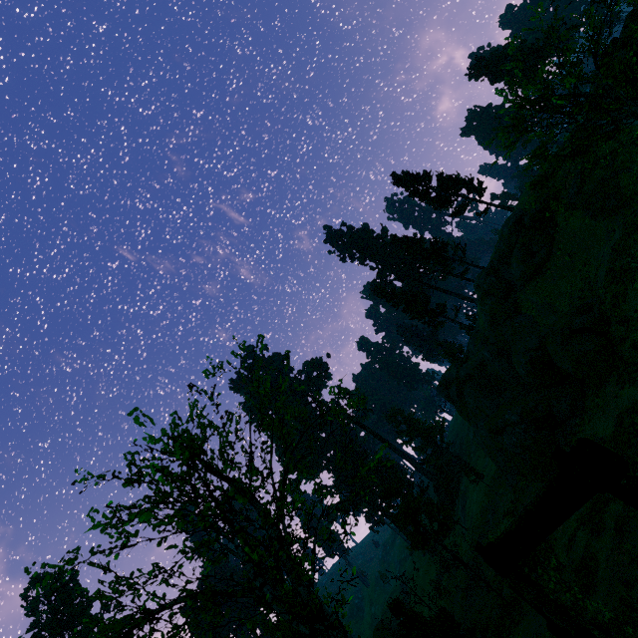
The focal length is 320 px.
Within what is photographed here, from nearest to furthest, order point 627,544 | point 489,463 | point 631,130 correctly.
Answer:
point 627,544 → point 631,130 → point 489,463

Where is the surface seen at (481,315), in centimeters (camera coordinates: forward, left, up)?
(3841, -1962, 42)

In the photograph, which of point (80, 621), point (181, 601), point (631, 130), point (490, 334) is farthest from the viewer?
point (80, 621)

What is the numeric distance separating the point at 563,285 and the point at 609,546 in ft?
72.5

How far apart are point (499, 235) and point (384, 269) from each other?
34.7 metres

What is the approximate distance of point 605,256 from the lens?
22906 millimetres

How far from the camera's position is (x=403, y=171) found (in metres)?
42.6

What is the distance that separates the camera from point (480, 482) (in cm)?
4378

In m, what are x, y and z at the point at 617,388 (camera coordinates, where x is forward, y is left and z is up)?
(18.06, -16.91, -3.92)

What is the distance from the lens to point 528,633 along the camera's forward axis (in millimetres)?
16188

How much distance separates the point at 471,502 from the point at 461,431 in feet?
74.0

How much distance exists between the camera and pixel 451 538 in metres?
53.9

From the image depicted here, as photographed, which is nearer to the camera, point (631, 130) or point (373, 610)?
point (631, 130)

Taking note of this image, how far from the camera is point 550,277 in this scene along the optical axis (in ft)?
93.7

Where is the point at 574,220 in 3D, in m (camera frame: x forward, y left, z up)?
(26.14, -20.95, 8.05)

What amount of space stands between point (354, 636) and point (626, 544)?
98.2 meters

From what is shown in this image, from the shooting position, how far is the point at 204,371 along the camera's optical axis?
50.2ft

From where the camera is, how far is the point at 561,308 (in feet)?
91.1

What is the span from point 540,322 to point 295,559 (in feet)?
99.6

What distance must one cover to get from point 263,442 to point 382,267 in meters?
59.5

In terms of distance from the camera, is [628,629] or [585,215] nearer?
[628,629]

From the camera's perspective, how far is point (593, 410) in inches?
790

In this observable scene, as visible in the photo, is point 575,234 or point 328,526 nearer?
point 575,234
